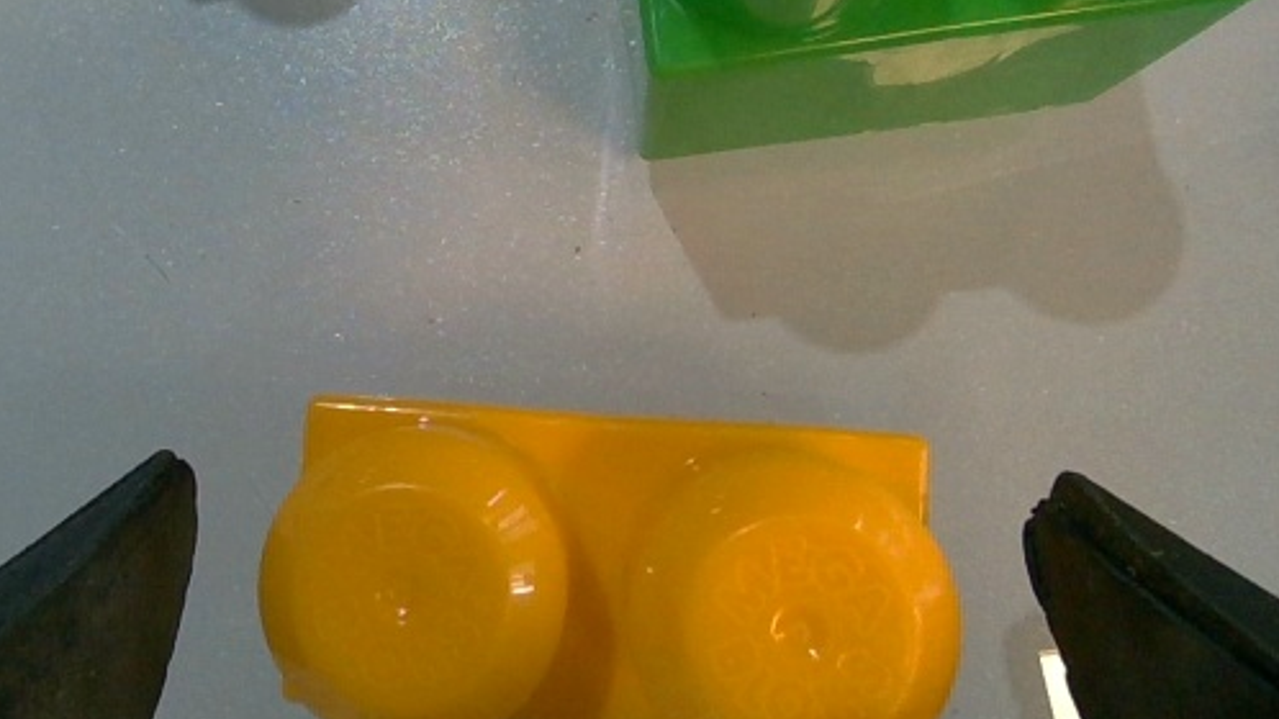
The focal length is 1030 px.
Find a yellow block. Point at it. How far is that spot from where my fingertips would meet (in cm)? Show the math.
Where the fingertips would meet: pixel (606, 496), depth ≈ 10.2 cm
Yellow block: pixel (733, 589), depth ≈ 7.8 cm
Forward = object depth − fingertip depth = 7.8 − 10.2 = -2.4 cm
Right of the fingertips ≈ 0.8 cm
Down from the fingertips ≈ 0.2 cm
Distance = √(forward² + right² + down²) = √((-2.4)² + 0.8² + 0.2²) = 2.5 cm
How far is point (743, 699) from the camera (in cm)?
7.7
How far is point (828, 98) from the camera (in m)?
0.12
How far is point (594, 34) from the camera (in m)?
0.15
